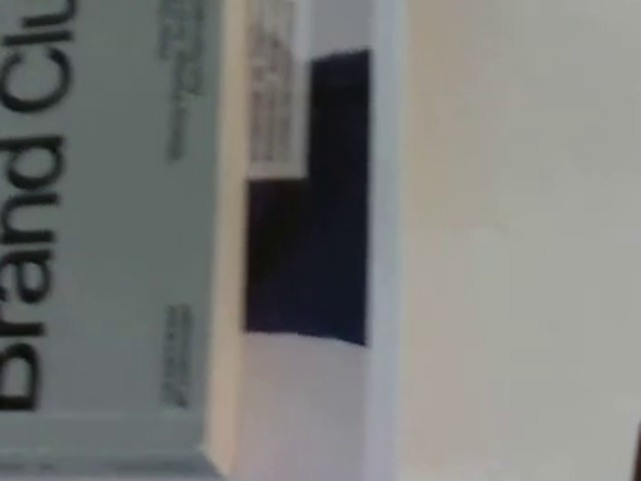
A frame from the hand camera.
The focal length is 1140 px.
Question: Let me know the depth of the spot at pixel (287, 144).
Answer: roughly 31.5 centimetres

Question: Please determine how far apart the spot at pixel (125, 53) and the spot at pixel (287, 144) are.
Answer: roughly 5.2 centimetres

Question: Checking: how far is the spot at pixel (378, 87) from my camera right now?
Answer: roughly 31.4 centimetres

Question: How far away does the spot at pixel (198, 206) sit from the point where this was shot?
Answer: roughly 29.2 centimetres

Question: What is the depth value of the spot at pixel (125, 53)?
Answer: roughly 31.3 centimetres

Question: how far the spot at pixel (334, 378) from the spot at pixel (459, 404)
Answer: roughly 5.3 centimetres

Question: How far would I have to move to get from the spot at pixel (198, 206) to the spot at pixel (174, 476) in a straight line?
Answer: roughly 6.8 centimetres

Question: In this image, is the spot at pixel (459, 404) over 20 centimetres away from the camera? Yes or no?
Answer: yes

